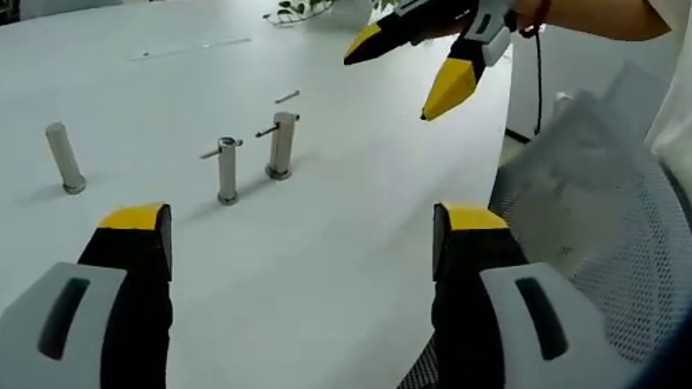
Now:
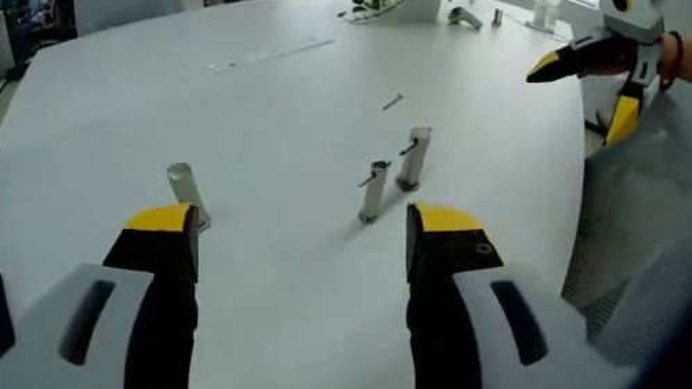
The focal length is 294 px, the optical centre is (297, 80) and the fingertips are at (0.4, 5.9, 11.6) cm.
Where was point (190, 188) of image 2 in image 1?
[63, 147]
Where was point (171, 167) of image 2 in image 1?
[51, 125]
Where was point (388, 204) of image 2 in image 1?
[251, 189]
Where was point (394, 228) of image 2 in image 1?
[252, 209]
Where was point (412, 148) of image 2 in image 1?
[272, 132]
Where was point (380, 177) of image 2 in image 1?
[227, 154]
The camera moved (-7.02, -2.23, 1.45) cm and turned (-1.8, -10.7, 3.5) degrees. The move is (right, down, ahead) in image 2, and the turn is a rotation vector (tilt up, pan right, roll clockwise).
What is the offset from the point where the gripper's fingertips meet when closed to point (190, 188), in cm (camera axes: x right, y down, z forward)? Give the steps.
Same point in image 1: (63, 147)
Lens distortion: too large to triangulate
Depth by eye ≈ 20.4 cm
Right of the camera ≈ -8.3 cm
Down from the camera ≈ 8.3 cm
From the fingertips = (right, down, depth) - fingertips = (-8.3, 8.3, 20.4) - (0.4, 5.9, 11.6) = (-8.7, 2.4, 8.8) cm
Between the fingers? no
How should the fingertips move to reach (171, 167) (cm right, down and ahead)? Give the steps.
Same point in image 1: (51, 125)
Lens distortion: too large to triangulate
Depth by eye ≈ 20.1 cm
Right of the camera ≈ -9.5 cm
Down from the camera ≈ 6.6 cm
From the fingertips = (right, down, depth) - fingertips = (-9.5, 6.6, 20.1) - (0.4, 5.9, 11.6) = (-9.9, 0.7, 8.5) cm
Between the fingers? no
